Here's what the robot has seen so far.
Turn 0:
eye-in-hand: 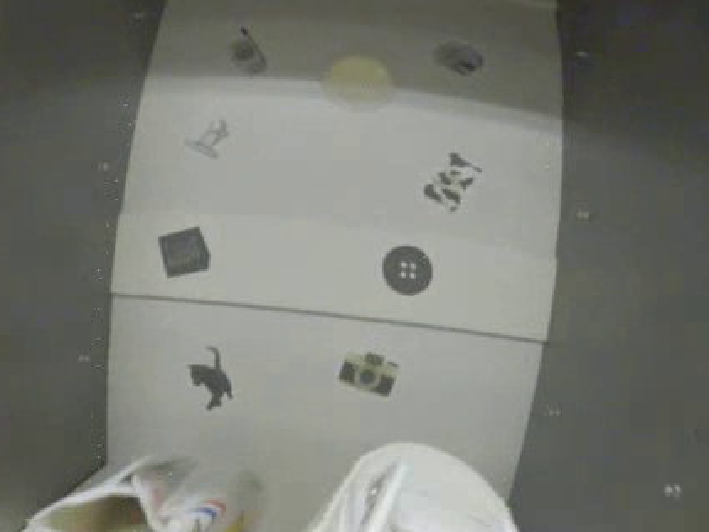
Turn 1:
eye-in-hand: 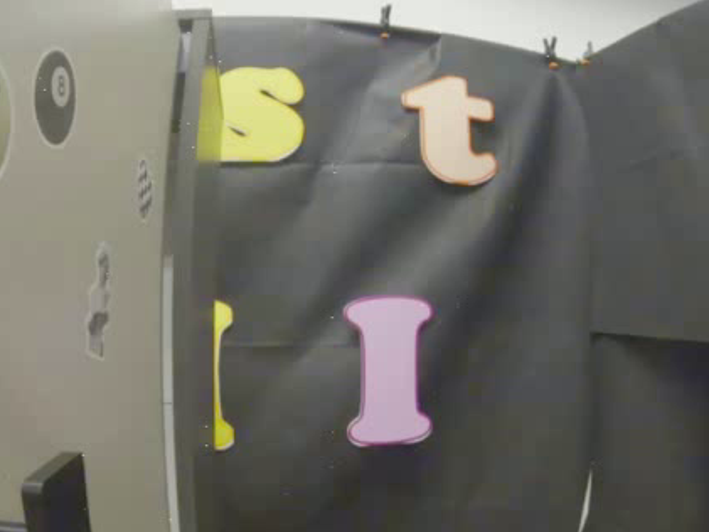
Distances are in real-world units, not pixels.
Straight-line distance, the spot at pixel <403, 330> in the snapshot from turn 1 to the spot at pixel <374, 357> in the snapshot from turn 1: 7 cm.
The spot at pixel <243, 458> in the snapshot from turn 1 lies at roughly 87 cm from the camera.
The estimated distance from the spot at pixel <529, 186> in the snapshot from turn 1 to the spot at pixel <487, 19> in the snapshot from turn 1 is 50 cm.
